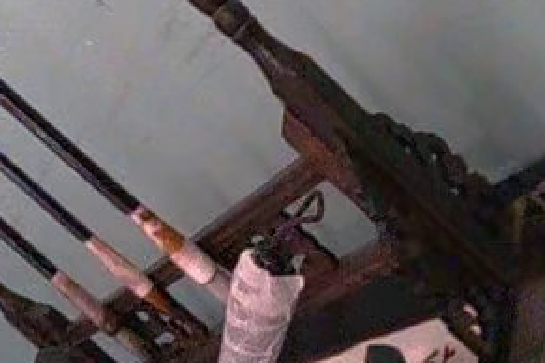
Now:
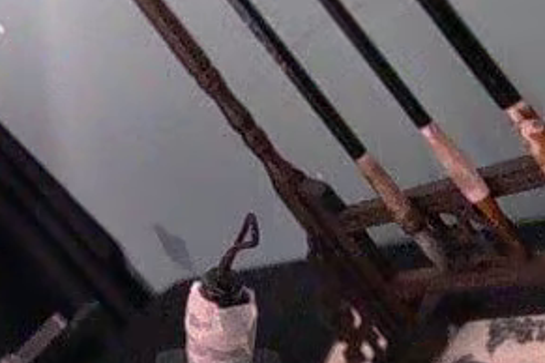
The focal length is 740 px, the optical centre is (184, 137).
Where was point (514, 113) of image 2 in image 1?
[136, 217]
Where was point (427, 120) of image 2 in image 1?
[88, 235]
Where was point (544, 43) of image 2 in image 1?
[217, 151]
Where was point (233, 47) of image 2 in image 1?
out of view
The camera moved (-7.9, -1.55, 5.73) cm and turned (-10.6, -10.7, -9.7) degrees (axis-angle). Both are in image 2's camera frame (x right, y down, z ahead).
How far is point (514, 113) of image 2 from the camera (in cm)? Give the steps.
Same point in image 1: (136, 217)
Lens distortion: small
Without the rotation = (136, 217) rotated by (10.6, 10.7, 9.7) degrees = (273, 82)
Disparity in x = 273 - 514 = -241 px
Pixels from centre = 273 - 184 = 89 px
Depth = (focal length * move right - pixels from centre * move ahead) / disparity = (740 * (-7.9) - 89 * 5.73) / (-241) = (-5846 - 509.97) / (-241) = -6355.97 / (-241) = 26.4 cm
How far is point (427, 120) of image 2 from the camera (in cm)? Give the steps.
Same point in image 1: (88, 235)
Lens distortion: small
Without the rotation = (88, 235) rotated by (10.6, 10.7, 9.7) degrees = (223, 92)
Disparity in x = 223 - 427 = -204 px
Pixels from centre = 223 - 184 = 39 px
Depth = (focal length * move right - pixels from centre * move ahead) / disparity = (740 * (-7.9) - 39 * 5.73) / (-204) = (-5846 - 223.47) / (-204) = -6069.47 / (-204) = 29.8 cm
